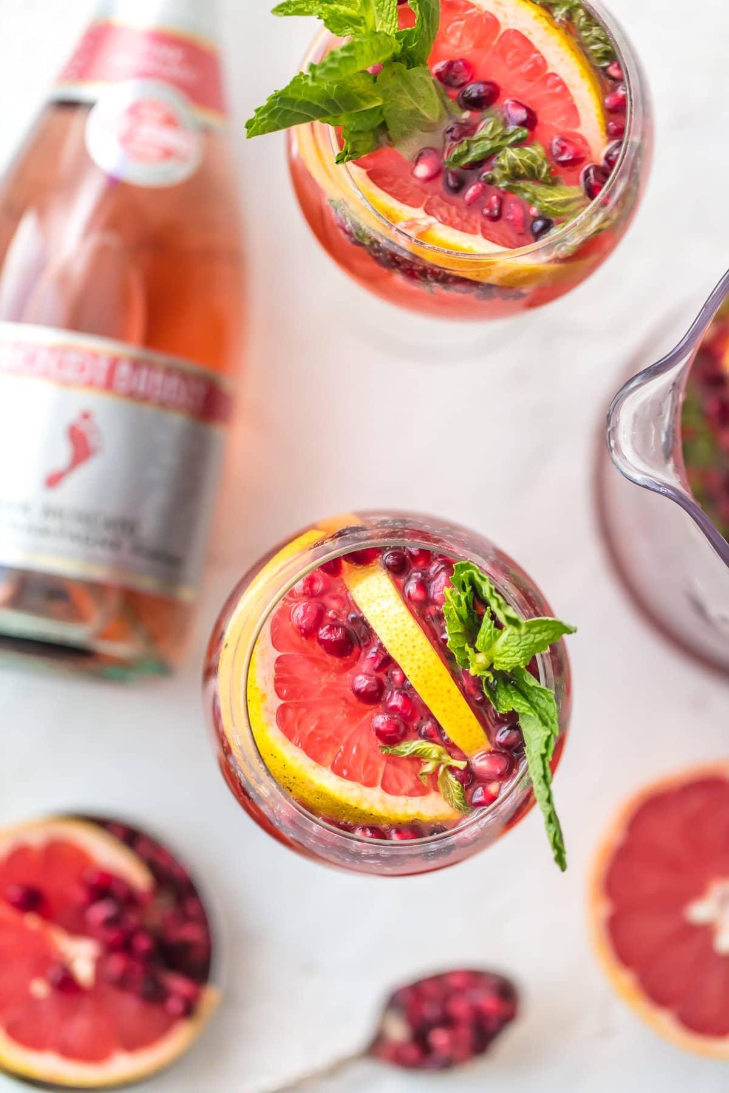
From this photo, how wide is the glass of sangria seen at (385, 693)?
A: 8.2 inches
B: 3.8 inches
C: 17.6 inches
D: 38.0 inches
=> B
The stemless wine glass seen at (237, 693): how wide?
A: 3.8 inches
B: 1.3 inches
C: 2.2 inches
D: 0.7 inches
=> A
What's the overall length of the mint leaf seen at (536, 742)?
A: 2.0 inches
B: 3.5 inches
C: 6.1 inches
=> A
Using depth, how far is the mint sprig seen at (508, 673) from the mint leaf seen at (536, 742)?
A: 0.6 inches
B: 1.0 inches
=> B
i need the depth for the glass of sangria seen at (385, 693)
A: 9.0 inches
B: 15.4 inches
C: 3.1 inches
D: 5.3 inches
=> B
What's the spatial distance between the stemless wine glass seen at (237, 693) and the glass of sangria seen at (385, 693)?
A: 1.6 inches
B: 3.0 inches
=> A
